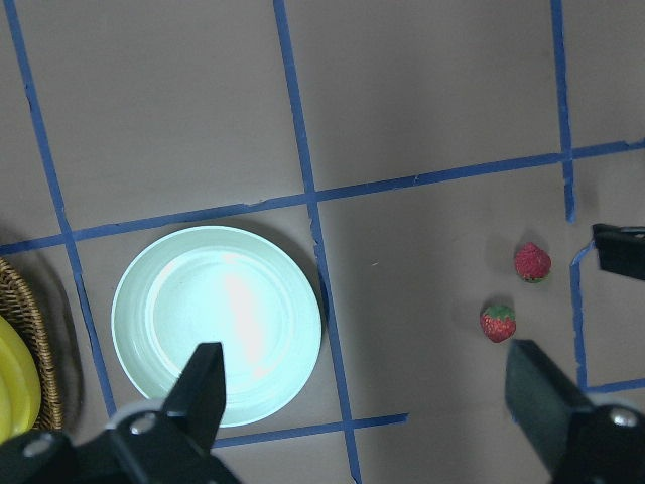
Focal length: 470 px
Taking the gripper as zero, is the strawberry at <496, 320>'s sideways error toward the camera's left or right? right
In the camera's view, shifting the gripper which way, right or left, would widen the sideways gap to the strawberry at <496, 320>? left
